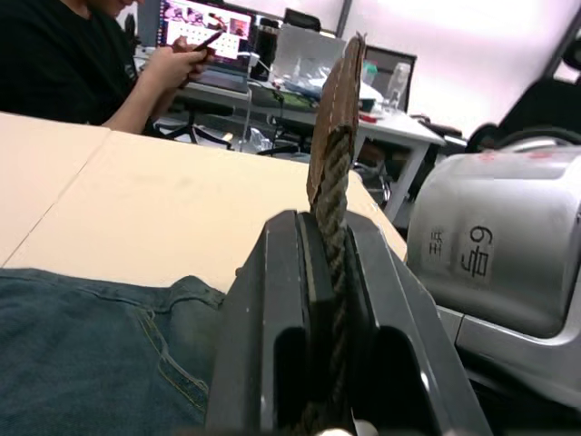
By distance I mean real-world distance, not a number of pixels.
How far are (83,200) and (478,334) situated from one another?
376 mm

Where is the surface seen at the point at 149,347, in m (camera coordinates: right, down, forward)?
(-0.089, 0.083, 0.225)

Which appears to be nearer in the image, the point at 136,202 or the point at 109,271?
the point at 109,271

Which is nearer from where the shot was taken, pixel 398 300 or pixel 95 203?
pixel 398 300

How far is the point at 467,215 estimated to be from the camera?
11.5cm

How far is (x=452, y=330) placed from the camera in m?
0.110

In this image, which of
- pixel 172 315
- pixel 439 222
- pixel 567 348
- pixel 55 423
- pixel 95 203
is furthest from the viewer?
pixel 95 203

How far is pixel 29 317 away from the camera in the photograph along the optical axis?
218mm

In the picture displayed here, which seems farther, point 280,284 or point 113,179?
point 113,179

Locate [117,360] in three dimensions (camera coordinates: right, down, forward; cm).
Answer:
(-10.3, 8.6, 21.2)

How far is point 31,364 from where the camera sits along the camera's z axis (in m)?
0.194

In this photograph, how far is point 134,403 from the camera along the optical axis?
0.193 meters

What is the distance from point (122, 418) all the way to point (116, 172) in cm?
32.0

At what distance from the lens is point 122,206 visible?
0.373m

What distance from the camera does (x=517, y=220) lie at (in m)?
0.103

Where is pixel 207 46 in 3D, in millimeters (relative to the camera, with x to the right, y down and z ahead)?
(-199, -408, 866)

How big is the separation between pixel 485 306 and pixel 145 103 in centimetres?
84.6

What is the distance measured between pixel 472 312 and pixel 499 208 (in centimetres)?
3.4

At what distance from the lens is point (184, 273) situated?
0.996 feet

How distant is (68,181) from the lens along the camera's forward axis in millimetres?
390

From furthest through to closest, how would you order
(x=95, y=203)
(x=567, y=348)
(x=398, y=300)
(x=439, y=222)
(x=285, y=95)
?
(x=285, y=95)
(x=95, y=203)
(x=439, y=222)
(x=567, y=348)
(x=398, y=300)

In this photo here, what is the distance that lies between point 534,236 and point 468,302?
0.093 feet

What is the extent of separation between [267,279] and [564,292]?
0.281 ft
